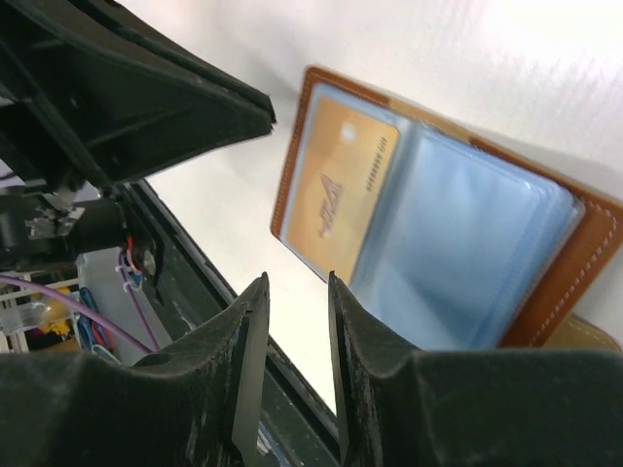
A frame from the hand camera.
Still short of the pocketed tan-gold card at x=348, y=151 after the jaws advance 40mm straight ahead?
Yep

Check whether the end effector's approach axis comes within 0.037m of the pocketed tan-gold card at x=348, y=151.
Yep

